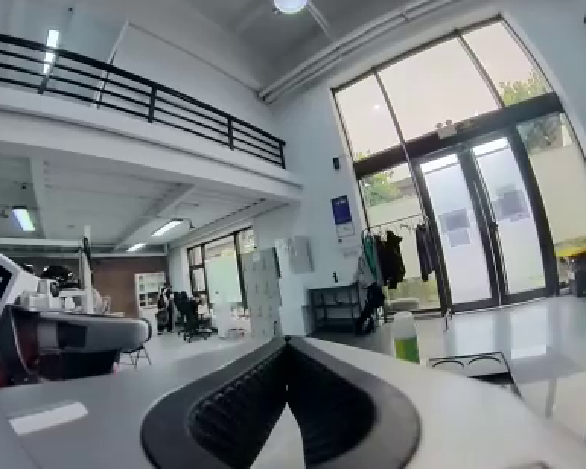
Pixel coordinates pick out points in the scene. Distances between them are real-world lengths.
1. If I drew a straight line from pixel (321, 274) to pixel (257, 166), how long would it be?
Close to 211.7 cm.
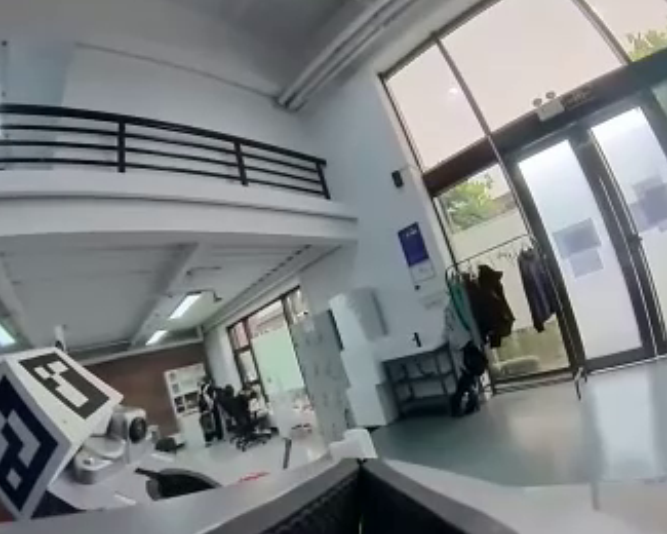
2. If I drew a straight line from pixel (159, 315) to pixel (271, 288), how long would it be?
Close to 198.3 cm.
